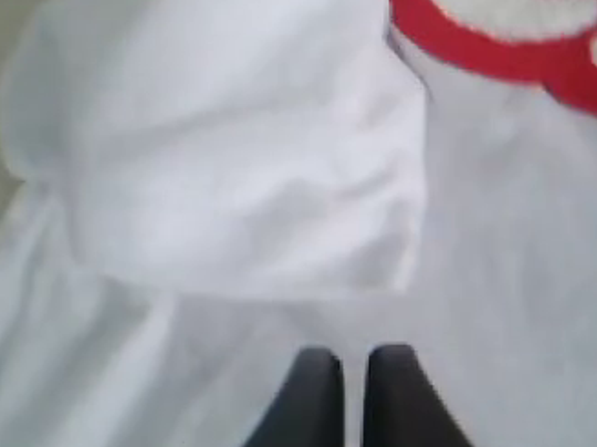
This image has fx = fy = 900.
[request] How far is the spot at pixel (x=356, y=174) to the spot at pixel (x=570, y=323) in m? Leave out the unit.
[reply] 0.060
[request] Depth reading at the spot at pixel (x=143, y=250) in m? Leave out the unit.
[reply] 0.209
[request] Tell me the distance from the camera to the spot at pixel (x=570, y=323). (Unit: m) Leave out the unit.
[reply] 0.196
[request] depth of the spot at pixel (x=356, y=174)
(Unit: m) Leave out the unit.
[reply] 0.214
